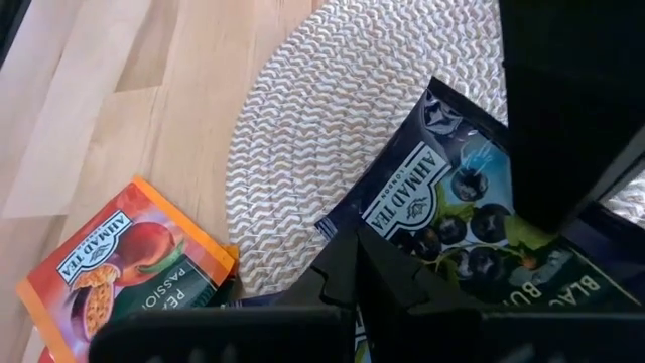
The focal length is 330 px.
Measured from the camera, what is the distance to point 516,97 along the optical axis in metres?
0.075

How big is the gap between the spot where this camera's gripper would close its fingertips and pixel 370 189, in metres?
0.017

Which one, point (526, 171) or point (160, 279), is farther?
point (160, 279)

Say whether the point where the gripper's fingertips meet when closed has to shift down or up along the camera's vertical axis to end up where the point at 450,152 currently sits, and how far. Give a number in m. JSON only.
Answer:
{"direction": "up", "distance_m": 0.027}

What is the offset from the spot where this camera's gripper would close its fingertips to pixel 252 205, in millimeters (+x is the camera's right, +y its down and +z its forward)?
(-40, -9, 22)

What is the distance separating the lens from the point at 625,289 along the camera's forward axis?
78 mm

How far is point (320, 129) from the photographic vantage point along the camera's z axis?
0.438ft

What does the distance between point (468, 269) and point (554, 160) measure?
36mm

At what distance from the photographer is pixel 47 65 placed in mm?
204

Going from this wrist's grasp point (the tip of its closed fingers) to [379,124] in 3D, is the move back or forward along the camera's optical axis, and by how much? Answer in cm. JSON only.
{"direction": "forward", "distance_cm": 1.9}

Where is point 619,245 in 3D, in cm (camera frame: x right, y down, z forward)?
(7.2, 1.6, 8.0)

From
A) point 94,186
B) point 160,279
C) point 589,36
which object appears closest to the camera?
point 589,36

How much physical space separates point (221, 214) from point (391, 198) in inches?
2.89

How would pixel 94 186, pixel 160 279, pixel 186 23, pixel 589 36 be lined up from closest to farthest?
pixel 589 36 < pixel 160 279 < pixel 94 186 < pixel 186 23

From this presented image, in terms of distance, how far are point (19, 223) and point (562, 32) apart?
0.746ft

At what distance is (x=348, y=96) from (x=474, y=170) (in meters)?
0.063

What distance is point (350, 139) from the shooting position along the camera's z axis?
0.128 metres

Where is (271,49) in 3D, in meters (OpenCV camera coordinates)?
(-0.028, -0.066, 0.164)

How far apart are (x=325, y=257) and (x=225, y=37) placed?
14.5 centimetres

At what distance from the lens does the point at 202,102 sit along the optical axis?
0.531ft

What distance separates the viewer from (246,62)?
165mm

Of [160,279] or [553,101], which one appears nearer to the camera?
[553,101]

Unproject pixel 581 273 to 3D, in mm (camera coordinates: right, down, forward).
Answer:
(64, 23, 81)

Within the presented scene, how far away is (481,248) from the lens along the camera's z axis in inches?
3.55

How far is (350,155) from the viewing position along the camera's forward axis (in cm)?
12.6

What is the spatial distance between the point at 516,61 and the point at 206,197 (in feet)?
0.400

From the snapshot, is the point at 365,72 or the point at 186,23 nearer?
the point at 365,72
